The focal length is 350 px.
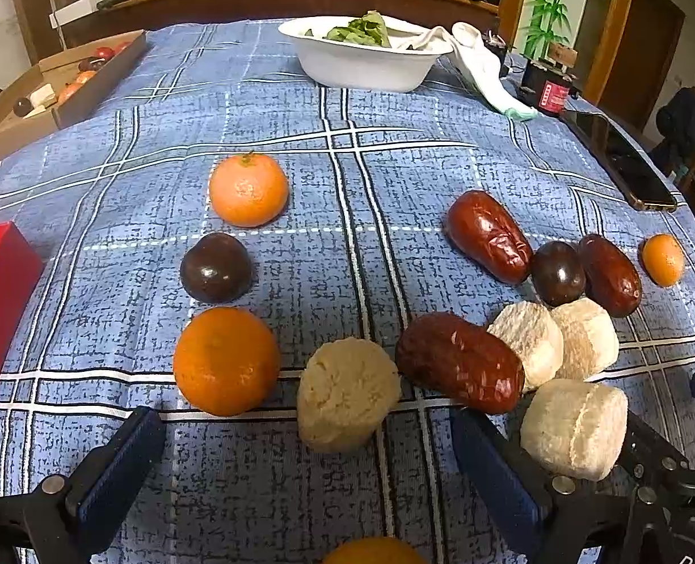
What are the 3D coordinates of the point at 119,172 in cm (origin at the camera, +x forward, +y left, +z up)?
(18.1, 14.3, 7.4)

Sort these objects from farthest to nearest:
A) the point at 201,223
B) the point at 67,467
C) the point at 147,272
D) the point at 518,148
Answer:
the point at 518,148
the point at 201,223
the point at 147,272
the point at 67,467

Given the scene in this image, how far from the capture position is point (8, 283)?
0.346 feet

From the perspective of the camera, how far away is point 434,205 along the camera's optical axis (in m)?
0.18

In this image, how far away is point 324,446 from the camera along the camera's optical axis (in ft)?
0.30

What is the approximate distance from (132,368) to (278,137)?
0.16 m

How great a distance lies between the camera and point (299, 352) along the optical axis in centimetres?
12.3

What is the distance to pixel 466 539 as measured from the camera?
0.284 ft

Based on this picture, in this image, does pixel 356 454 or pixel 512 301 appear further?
pixel 512 301

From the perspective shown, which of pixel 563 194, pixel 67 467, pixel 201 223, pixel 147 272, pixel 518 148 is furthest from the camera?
pixel 518 148

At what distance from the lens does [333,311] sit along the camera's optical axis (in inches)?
5.31

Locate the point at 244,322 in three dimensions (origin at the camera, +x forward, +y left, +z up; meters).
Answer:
(0.102, 0.031, -0.012)

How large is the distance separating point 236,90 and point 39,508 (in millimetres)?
268

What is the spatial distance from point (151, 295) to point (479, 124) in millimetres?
262

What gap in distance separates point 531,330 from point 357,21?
0.30m

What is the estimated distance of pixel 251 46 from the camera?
1.150ft

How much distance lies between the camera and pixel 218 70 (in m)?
0.30

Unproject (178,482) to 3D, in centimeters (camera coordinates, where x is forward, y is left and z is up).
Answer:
(8.9, 5.3, -6.4)

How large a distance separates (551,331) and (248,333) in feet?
0.34

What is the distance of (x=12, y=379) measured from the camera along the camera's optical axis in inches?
3.74

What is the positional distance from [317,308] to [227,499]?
0.255ft

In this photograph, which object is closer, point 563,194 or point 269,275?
point 269,275

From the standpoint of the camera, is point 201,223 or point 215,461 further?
point 201,223
